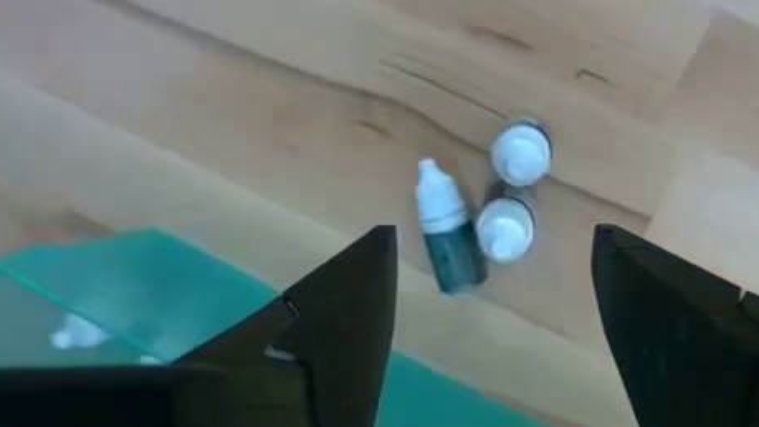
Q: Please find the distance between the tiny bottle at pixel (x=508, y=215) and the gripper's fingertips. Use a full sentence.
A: The gap from the gripper tips to the tiny bottle at pixel (x=508, y=215) is around 6 centimeters.
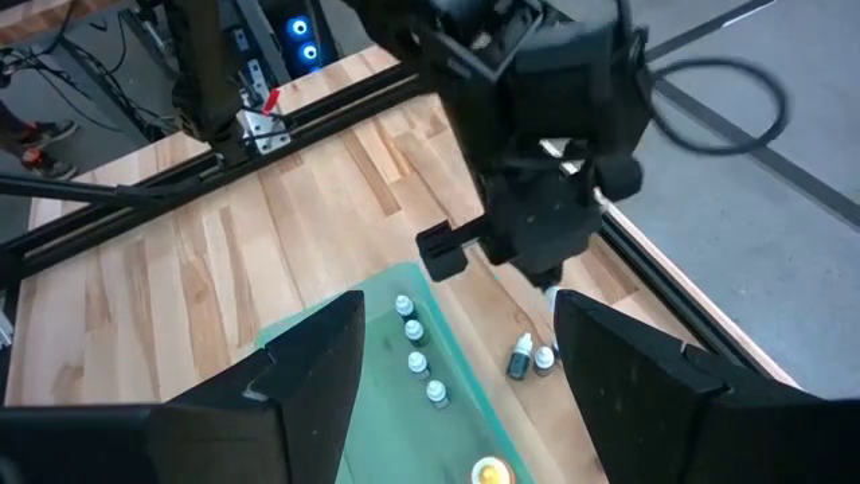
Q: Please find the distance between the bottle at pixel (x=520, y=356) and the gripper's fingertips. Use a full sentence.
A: The gap from the gripper tips to the bottle at pixel (x=520, y=356) is around 35 centimeters.
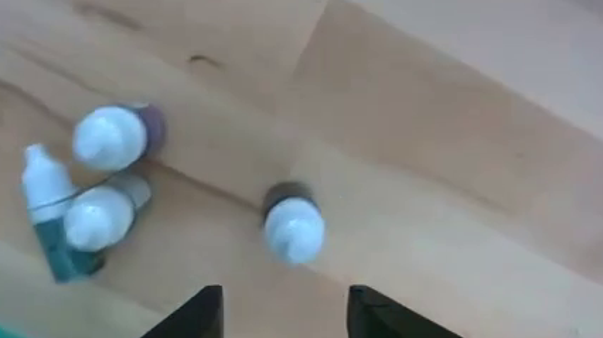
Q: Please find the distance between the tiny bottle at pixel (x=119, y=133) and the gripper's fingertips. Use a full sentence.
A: The gap from the gripper tips to the tiny bottle at pixel (x=119, y=133) is around 7 centimeters.
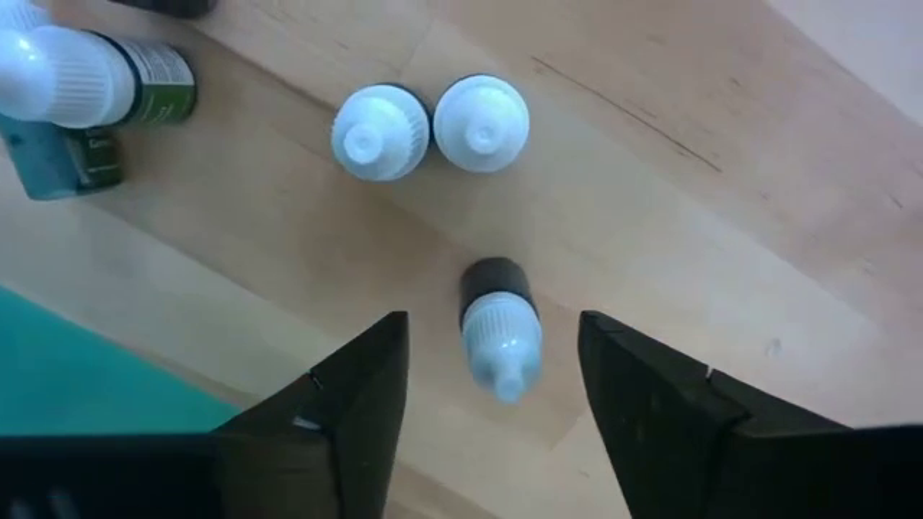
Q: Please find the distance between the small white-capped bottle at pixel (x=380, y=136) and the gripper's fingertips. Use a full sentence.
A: The gap from the gripper tips to the small white-capped bottle at pixel (x=380, y=136) is around 6 centimeters.
